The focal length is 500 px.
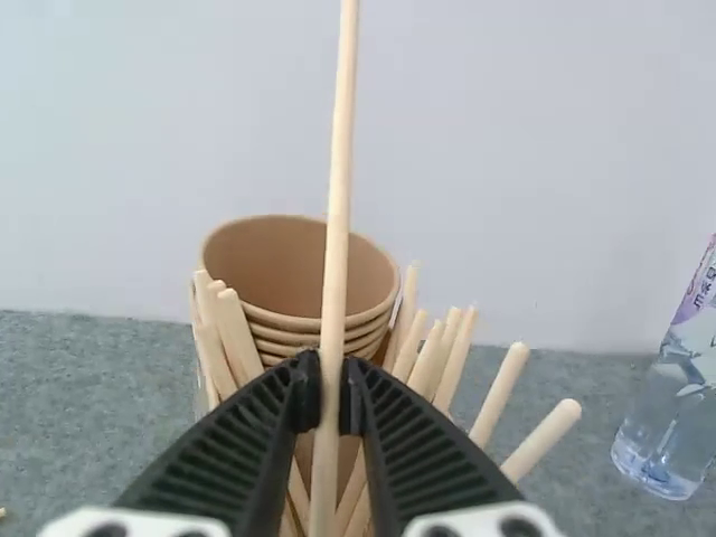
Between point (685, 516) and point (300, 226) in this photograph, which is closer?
point (300, 226)

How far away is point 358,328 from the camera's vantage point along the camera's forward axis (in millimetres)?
184

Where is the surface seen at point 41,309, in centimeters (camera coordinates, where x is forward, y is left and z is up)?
(44.2, 28.6, -3.5)

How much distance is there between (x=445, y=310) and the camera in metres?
0.519

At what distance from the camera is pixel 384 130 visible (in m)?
0.427

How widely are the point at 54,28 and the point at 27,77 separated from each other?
0.137ft

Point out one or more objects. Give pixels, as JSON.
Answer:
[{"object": "clear plastic bottle", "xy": [677, 415]}]

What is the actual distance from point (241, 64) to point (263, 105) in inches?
1.32

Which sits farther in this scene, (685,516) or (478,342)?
(478,342)

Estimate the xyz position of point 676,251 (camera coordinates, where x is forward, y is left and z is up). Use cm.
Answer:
(53.4, -32.3, 1.9)

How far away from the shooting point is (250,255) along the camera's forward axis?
0.224 metres

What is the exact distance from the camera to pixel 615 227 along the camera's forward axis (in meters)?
0.509

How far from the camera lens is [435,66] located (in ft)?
1.352

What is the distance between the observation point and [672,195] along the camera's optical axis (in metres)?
0.504

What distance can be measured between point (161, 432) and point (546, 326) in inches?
15.63

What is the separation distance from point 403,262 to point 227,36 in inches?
9.54

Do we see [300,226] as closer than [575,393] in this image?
Yes

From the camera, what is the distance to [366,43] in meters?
0.394
